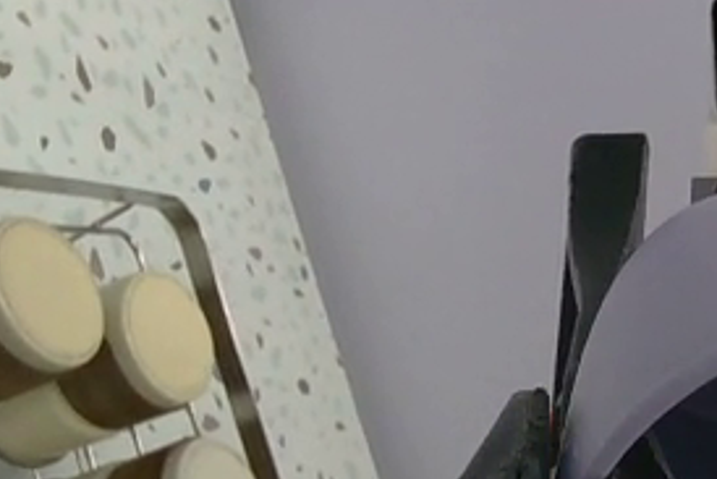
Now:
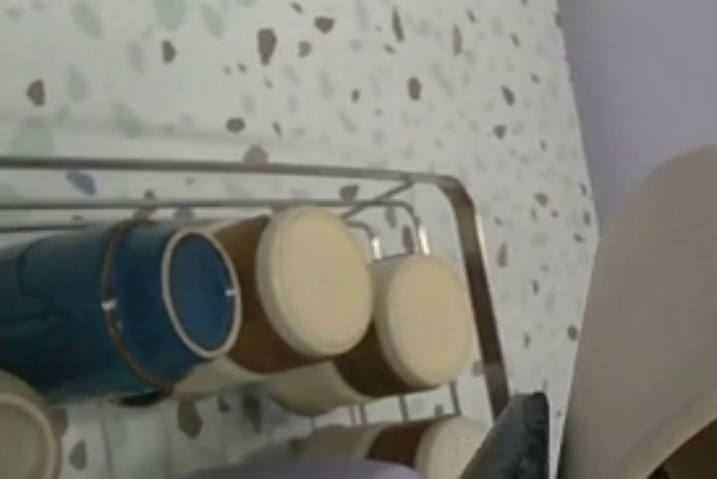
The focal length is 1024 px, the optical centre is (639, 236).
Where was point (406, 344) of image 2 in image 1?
[147, 358]
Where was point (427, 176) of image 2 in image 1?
[146, 197]
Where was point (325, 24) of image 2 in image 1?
[2, 69]
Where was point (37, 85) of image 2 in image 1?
out of view
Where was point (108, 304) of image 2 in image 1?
out of view
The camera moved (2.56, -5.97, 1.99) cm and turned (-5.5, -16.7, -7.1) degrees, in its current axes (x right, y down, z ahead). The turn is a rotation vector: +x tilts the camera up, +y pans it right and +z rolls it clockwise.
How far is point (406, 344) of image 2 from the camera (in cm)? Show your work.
Match in image 1: (147, 358)
Lens distortion: small
With the camera's turn undone = (147, 358) rotated by (5.5, 16.7, 7.1) degrees = (474, 214)
Shift in y = 214 − 344 = -130 px
Pixels from centre = 214 − 236 = -22 px
Depth = (focal length × move down − pixels from centre × move ahead) / shift = (1024 × (-5.97) − (-22) × 1.99) / (-130) = (-6113.28 − (-43.78)) / (-130) = -6069.5 / (-130) = 46.7 cm
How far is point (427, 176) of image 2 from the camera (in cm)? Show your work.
Match in image 1: (146, 197)
Lens distortion: small
With the camera's turn undone = (146, 197) rotated by (5.5, 16.7, 7.1) degrees = (487, 67)
Shift in y = 67 − 176 = -109 px
Pixels from centre = 67 − 236 = -169 px
Depth = (focal length × move down − pixels from centre × move ahead) / shift = (1024 × (-5.97) − (-169) × 1.99) / (-109) = (-6113.28 − (-336.31)) / (-109) = -5776.97 / (-109) = 53.0 cm
